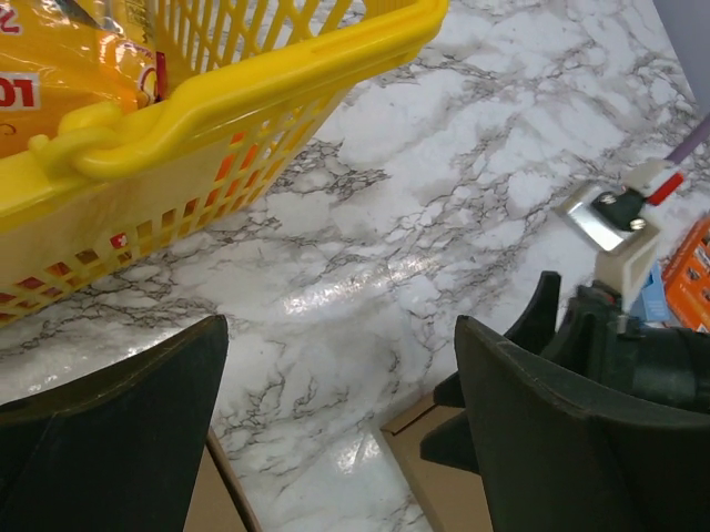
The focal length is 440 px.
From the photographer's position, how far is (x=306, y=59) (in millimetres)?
137

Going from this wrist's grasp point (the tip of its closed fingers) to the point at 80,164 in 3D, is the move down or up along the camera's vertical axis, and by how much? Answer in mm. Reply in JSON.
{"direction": "up", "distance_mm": 46}

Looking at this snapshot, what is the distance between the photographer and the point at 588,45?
23.10 inches

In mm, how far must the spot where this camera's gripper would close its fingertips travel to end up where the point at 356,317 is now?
236

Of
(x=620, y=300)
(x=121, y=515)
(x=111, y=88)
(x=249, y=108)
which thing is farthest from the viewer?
(x=620, y=300)

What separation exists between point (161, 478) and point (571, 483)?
8.7cm

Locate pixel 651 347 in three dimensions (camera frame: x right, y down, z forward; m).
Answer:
(0.151, 0.039, 0.222)

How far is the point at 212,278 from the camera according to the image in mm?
348

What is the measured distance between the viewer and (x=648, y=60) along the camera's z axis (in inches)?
24.74

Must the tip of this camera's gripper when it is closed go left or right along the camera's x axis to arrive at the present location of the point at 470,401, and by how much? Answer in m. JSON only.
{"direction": "right", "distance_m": 0.040}

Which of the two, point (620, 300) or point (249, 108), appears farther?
point (620, 300)

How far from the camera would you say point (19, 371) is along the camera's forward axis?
0.291 metres

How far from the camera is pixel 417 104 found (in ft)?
1.511

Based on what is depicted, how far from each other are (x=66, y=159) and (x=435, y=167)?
1.259 feet

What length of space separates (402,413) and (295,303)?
0.438ft

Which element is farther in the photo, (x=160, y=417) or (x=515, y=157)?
(x=515, y=157)

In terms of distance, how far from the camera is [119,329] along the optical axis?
1.041 ft

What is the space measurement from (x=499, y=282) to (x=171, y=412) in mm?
391

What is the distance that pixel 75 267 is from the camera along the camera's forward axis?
0.248m

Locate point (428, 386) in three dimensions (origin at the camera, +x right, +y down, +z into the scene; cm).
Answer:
(6.4, 10.4, 39.3)

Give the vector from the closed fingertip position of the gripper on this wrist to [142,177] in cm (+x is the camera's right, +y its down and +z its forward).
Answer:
(-8.1, -5.7, 2.6)

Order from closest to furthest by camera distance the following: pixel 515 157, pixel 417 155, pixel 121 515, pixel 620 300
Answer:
pixel 121 515, pixel 620 300, pixel 417 155, pixel 515 157

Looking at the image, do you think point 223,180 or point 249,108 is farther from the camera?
point 223,180

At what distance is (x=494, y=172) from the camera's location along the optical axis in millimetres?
476

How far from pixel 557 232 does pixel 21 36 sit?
1.591ft

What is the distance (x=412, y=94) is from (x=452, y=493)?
1.269 feet

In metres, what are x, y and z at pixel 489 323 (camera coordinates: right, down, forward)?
(0.131, 0.051, 0.431)
